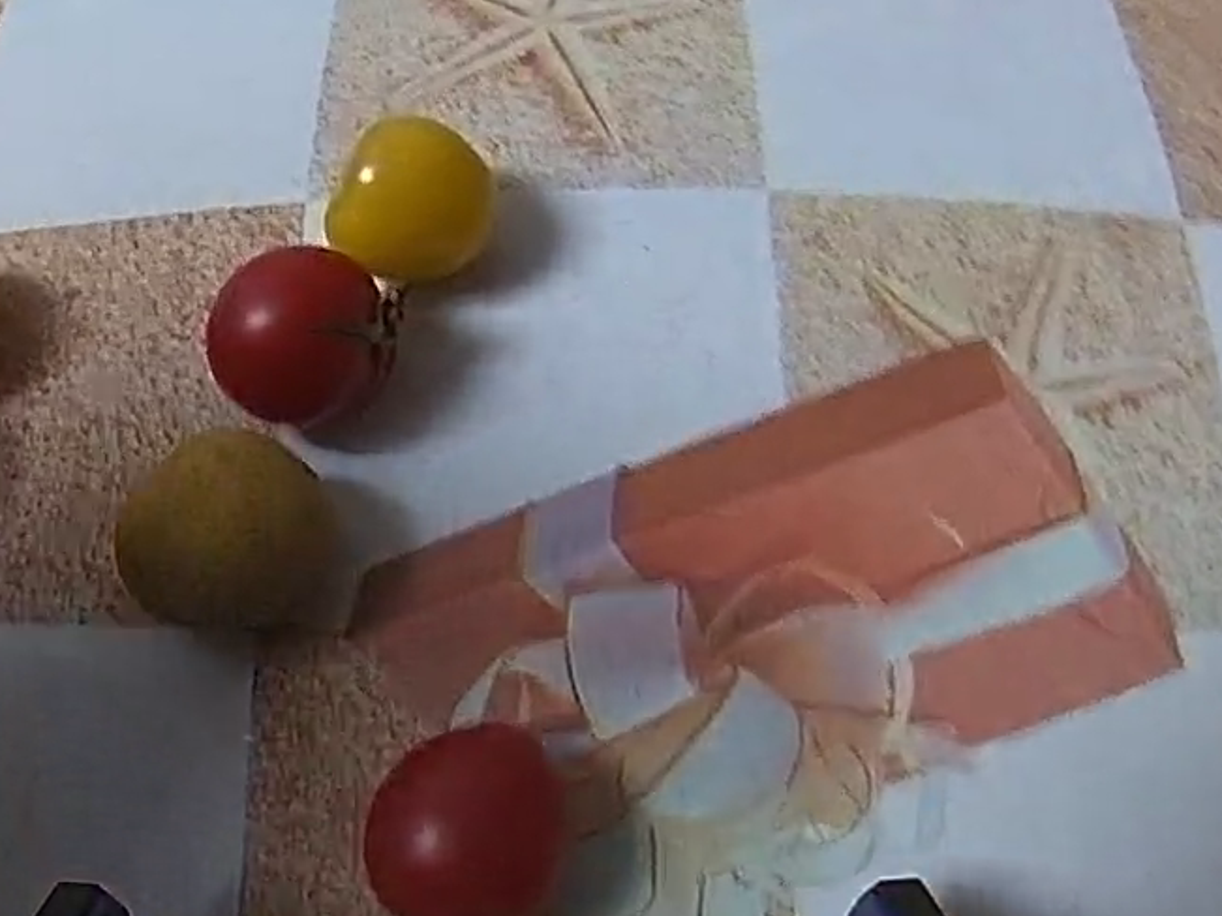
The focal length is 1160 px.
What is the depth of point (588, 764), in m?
0.136
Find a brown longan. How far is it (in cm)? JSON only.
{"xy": [224, 528], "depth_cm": 12.7}
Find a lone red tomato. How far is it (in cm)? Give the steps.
Position in the image: (462, 834)
Edge pixels: (363, 833), (564, 833)
Span in the image = 564 − 363 = 201 px
Real span ≈ 2.1 cm
Depth = focal length × real span / span in the image = 1160 × 2.1 / 201 = 12.1 cm
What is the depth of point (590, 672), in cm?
13.8
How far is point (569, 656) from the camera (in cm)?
13.9
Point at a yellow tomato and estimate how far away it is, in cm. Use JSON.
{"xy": [412, 199], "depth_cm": 13.9}
